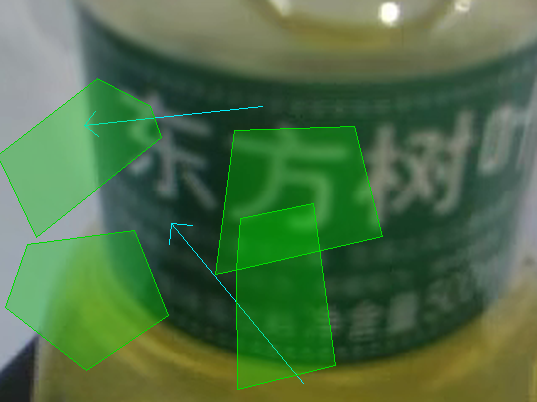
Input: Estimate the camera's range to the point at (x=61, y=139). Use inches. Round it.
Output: 13 in
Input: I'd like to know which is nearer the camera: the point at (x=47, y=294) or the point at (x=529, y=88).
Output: The point at (x=47, y=294)
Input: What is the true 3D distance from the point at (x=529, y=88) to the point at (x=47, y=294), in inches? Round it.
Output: 8 in
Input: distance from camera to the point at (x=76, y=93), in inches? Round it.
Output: 13 in
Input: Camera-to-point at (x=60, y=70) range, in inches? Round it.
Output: 13 in
